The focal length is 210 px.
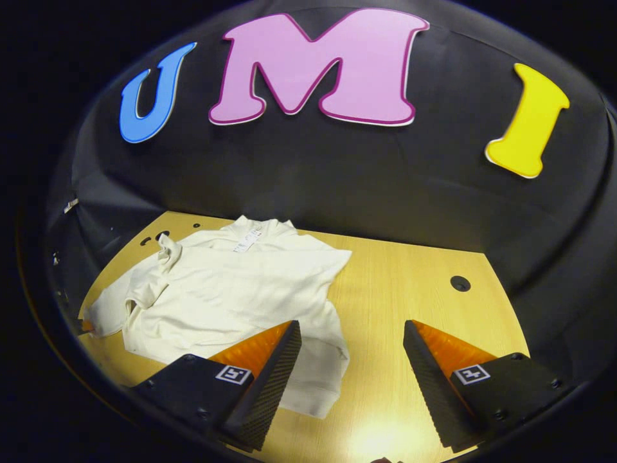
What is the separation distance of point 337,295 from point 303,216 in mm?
240

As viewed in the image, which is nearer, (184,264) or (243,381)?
(243,381)

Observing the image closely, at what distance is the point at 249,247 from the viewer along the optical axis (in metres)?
0.494

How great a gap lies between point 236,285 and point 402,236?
1.333ft

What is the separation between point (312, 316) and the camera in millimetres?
319

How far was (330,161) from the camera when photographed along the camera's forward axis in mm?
360

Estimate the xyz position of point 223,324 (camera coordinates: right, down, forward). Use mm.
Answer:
(-161, 183, 315)

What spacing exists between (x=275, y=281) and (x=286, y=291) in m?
0.037

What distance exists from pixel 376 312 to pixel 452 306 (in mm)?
165

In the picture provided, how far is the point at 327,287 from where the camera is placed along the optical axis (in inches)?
14.73

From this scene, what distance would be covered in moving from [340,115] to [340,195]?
191mm

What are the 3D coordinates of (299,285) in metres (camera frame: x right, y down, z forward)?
(-0.020, 0.115, 0.376)

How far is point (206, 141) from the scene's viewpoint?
1.206 ft

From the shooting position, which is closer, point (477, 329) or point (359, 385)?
point (359, 385)

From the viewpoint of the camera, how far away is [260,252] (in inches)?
18.55

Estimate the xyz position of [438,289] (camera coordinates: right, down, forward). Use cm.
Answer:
(27.2, 14.1, 35.9)

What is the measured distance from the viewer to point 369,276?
411mm

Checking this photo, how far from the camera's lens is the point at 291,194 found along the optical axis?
46.0 centimetres

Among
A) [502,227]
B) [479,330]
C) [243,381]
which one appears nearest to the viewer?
[243,381]

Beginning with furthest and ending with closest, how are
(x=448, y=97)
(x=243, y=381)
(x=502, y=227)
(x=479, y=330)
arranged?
(x=502, y=227), (x=479, y=330), (x=448, y=97), (x=243, y=381)

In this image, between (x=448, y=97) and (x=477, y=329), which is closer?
(x=448, y=97)

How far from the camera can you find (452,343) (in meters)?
0.081

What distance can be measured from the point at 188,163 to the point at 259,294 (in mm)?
392
